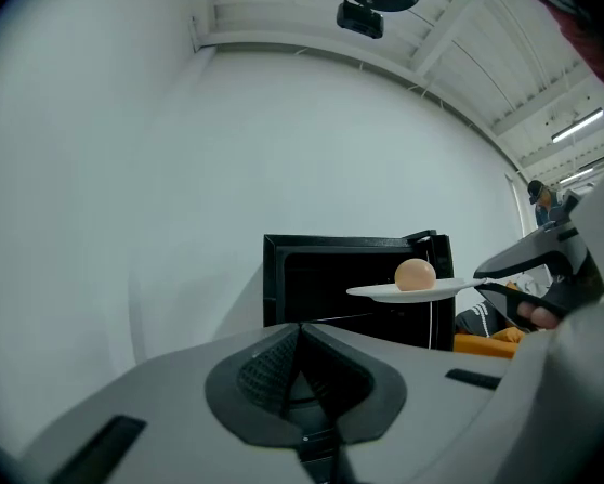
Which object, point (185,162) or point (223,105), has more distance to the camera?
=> point (223,105)
